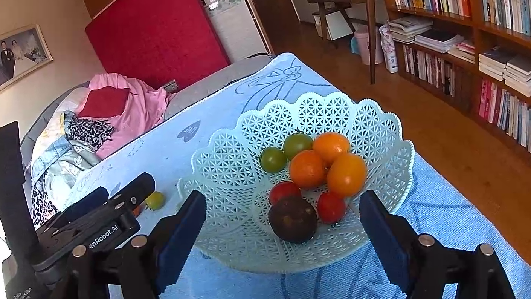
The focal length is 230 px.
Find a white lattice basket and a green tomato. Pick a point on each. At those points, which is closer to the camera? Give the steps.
White lattice basket: pixel (236, 235), depth ≈ 18.7 cm
Green tomato: pixel (273, 160), depth ≈ 25.4 cm
Compare the depths: 18.7 < 25.4
Closer to the camera: white lattice basket
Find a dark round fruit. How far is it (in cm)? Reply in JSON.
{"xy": [292, 218], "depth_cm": 17.4}
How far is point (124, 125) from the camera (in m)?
1.355
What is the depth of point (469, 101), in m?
1.024
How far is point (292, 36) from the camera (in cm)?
404.2
